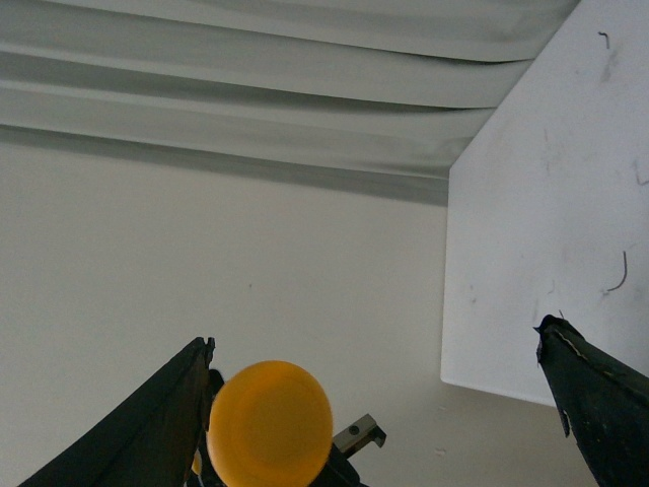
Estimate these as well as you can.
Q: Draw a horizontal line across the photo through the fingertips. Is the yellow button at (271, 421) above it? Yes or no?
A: No.
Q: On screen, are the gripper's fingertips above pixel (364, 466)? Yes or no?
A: Yes.
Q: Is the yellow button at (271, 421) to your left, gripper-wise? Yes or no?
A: Yes.
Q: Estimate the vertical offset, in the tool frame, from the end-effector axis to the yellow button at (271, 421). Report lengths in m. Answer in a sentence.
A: According to the wrist camera, the yellow button at (271, 421) sits relative to the claw's center line at 0.027 metres down.
